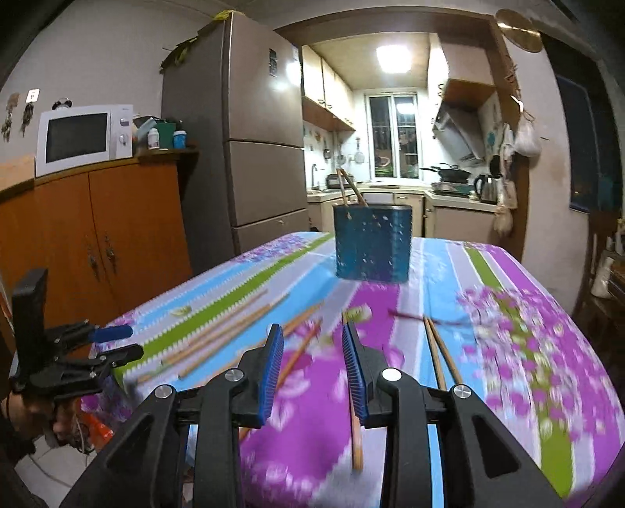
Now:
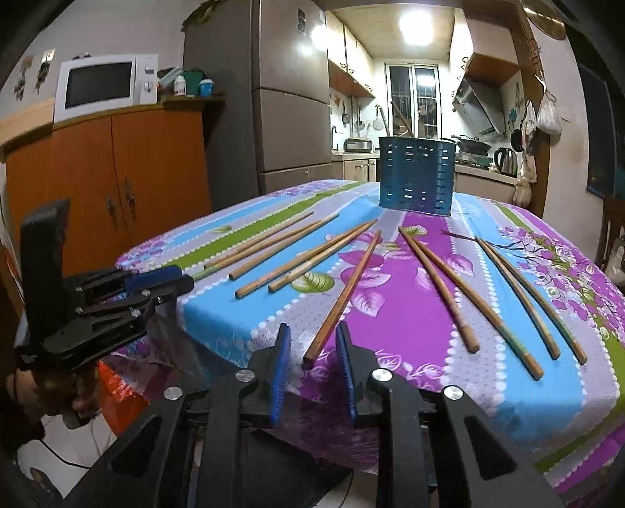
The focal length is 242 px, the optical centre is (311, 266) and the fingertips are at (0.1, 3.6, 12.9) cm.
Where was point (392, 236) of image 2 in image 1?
[331, 326]
